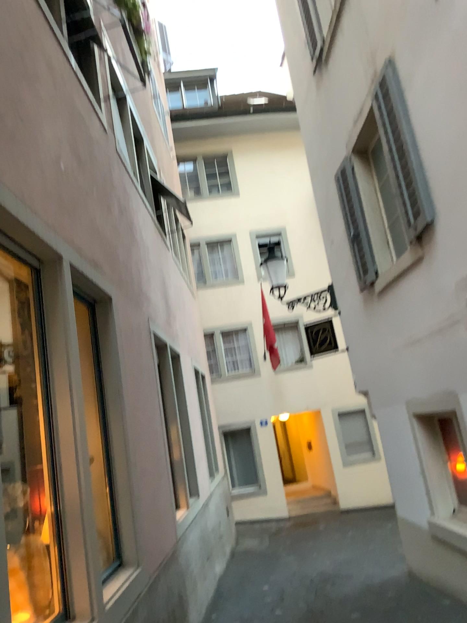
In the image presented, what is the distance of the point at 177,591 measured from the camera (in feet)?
14.6

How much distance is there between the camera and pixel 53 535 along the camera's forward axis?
2.88m

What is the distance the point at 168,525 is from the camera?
4617 mm

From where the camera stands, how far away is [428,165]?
412 centimetres

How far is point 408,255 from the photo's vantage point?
4.68 m

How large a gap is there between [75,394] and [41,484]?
0.53 meters

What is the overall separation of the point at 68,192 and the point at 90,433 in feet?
5.77

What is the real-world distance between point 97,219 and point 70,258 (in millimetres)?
974

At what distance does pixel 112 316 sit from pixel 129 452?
1.08 metres

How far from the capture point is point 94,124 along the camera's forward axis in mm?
4781

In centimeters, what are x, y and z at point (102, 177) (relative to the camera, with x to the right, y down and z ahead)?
(-116, -113, 463)

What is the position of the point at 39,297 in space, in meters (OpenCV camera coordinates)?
(-1.15, -0.05, 3.07)

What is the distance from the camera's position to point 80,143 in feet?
13.2

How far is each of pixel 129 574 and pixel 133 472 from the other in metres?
0.76

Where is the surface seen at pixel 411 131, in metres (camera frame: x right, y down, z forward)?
(1.47, -1.42, 4.26)

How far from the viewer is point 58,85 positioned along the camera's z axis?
3.72m

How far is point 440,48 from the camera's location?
3.70 m
